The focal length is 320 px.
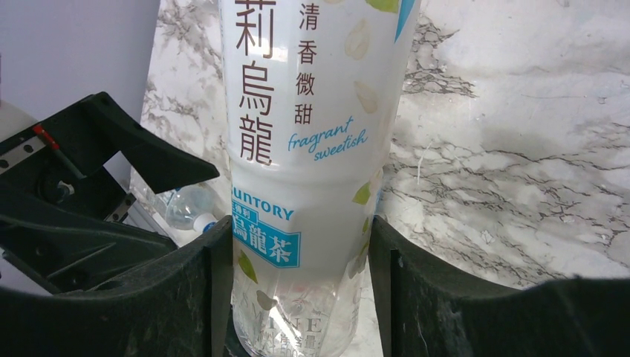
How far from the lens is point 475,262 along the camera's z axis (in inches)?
10.66

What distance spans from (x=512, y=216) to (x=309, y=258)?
21.2cm

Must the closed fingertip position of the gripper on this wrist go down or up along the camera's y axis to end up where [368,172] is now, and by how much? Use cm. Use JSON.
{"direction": "up", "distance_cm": 2.1}

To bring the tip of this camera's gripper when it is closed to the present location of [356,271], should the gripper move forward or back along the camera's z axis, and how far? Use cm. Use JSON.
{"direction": "back", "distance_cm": 2.0}

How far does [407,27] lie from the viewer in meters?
0.086

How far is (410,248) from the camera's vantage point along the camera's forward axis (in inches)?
3.93

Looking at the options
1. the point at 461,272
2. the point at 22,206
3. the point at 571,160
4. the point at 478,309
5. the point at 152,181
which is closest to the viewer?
the point at 478,309

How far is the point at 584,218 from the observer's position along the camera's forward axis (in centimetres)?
22.6

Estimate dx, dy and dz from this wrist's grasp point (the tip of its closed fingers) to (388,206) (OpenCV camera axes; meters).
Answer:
(0.076, 0.007, 0.167)

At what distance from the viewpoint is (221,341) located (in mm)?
110

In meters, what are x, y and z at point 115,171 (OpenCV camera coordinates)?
(-0.426, -0.020, 0.673)

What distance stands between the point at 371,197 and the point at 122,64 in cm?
64.6

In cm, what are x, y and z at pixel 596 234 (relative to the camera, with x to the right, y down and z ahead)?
(19.4, 3.8, 22.2)

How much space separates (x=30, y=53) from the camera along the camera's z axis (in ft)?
1.614

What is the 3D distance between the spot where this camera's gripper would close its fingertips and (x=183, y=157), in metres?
0.177

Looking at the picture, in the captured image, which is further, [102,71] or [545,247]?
[102,71]

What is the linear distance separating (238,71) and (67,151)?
233 millimetres

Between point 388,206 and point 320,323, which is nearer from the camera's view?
point 320,323

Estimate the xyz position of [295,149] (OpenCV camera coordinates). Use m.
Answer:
(-0.006, -0.009, 0.089)

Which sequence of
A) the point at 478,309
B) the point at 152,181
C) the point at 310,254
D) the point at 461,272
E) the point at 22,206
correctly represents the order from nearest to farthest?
the point at 478,309
the point at 461,272
the point at 310,254
the point at 22,206
the point at 152,181

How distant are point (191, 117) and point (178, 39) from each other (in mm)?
133

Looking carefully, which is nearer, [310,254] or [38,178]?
[310,254]

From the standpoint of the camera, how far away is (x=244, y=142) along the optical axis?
0.308 feet

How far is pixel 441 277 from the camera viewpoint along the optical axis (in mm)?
76

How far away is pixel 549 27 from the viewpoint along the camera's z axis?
231 millimetres

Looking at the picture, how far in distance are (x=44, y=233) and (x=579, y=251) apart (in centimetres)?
36.0

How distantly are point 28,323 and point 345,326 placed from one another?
118mm
